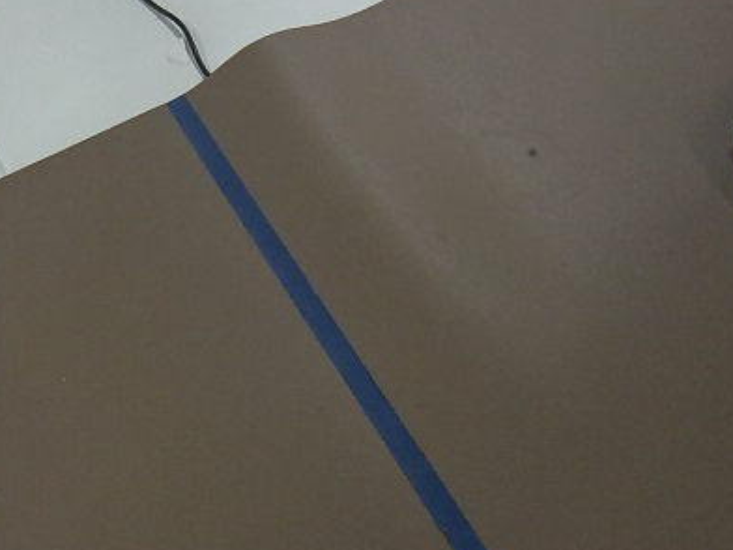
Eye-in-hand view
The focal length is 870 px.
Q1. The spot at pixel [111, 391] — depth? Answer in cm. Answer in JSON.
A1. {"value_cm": 33.3}

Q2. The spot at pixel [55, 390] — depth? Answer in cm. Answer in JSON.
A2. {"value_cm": 33.3}

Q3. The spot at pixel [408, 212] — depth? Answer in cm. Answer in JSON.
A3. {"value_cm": 37.4}

